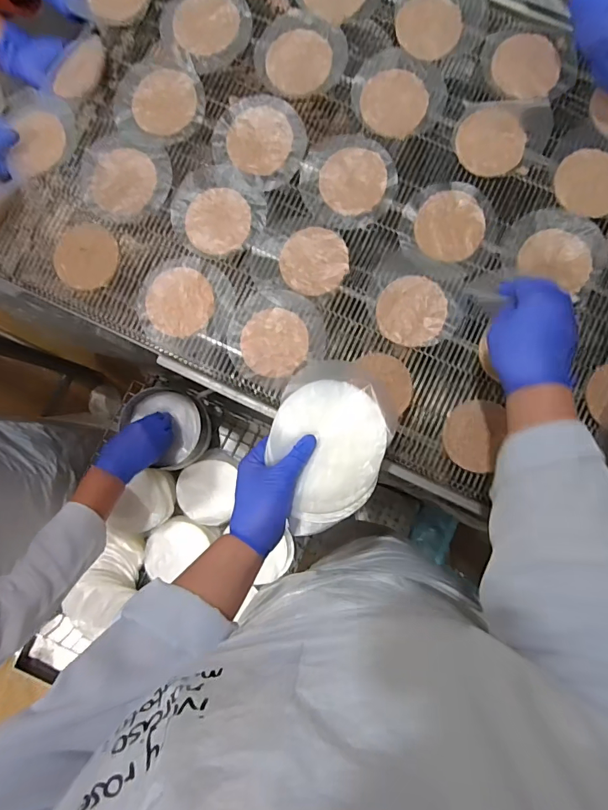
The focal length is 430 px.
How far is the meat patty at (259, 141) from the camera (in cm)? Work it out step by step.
Edges: (259, 105), (259, 177)
True span ≈ 9.2 cm
Apparent span = 177 - 105 = 72 px
Distance from the camera = focal length * true span / apparent span = 430 * 9.2 / 72 = 54.9 cm
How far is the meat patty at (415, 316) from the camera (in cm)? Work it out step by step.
Edges: (375, 311), (448, 311)
True span ≈ 9.1 cm
Apparent span = 448 - 375 = 73 px
Distance from the camera = focal length * true span / apparent span = 430 * 9.1 / 73 = 53.6 cm
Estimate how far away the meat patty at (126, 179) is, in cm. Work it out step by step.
Edges: (124, 147), (124, 219)
True span ≈ 9.4 cm
Apparent span = 219 - 147 = 72 px
Distance from the camera = focal length * true span / apparent span = 430 * 9.4 / 72 = 56.1 cm
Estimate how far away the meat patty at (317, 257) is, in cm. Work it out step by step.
Edges: (278, 261), (349, 260)
True span ≈ 9.0 cm
Apparent span = sqrt((349 - 278)^2 + (261 - 260)^2) = 71 px
Distance from the camera = focal length * true span / apparent span = 430 * 9.0 / 71 = 54.5 cm
